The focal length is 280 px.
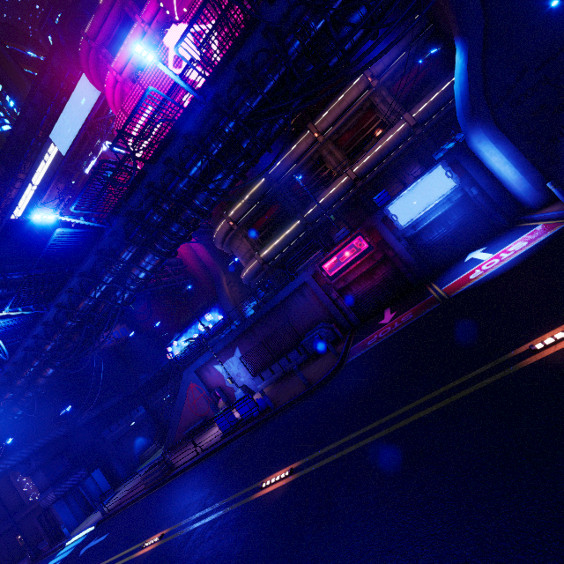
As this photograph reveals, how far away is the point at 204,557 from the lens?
6.95m

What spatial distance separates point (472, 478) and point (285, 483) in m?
4.94

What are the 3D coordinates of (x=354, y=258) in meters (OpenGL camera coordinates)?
(4.38, 1.41, -17.00)

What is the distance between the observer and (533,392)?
15.0ft

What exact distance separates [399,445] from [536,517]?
2.65 metres

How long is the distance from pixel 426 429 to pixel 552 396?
2126 millimetres

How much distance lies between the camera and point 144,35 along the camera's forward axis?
25719 millimetres

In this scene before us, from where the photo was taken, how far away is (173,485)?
589 inches

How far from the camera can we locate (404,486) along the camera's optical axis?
4.68 metres

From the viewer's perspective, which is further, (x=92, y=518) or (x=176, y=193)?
(x=92, y=518)

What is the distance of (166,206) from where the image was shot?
14508 millimetres

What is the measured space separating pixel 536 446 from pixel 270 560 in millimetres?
4997

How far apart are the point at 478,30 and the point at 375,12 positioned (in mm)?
4717

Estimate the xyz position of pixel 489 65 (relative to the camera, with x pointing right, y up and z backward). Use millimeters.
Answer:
(9119, 9506, -12391)

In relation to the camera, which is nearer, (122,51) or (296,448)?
(296,448)

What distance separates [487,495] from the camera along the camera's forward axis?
3672 millimetres

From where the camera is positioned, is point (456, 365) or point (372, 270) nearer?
point (456, 365)

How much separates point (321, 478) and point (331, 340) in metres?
10.7

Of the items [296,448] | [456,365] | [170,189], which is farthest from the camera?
[170,189]

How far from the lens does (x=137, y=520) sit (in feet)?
45.3

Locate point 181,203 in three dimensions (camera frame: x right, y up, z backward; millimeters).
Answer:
(-5201, 4101, -14664)

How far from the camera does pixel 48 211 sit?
45.5 metres

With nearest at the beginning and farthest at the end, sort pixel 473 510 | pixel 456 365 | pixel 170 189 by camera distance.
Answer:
pixel 473 510
pixel 456 365
pixel 170 189
